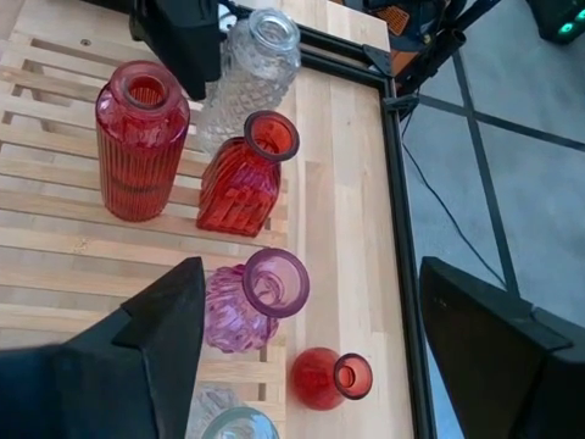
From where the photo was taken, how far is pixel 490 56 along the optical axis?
8.190 ft

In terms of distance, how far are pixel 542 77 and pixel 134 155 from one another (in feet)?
10.07

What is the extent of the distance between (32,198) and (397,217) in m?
0.49

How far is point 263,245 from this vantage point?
0.34m

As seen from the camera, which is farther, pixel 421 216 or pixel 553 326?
pixel 421 216

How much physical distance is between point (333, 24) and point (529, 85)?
2.32m

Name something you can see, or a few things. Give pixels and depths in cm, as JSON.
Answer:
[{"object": "pink vase", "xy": [255, 299], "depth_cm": 20.0}]

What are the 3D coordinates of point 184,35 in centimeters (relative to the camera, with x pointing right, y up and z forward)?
(-7.3, 12.3, 26.2)

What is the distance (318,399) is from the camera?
0.43 m

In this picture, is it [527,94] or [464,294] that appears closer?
[464,294]

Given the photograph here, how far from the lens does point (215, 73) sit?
0.927ft

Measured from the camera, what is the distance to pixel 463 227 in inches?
72.49

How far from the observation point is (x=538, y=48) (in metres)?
2.75

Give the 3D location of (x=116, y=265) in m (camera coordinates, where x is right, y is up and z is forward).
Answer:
(-0.132, -0.034, 0.290)

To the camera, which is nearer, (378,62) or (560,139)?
(378,62)

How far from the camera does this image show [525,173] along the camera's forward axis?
2.16 meters

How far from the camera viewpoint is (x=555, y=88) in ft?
8.58

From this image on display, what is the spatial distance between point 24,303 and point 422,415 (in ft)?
1.54
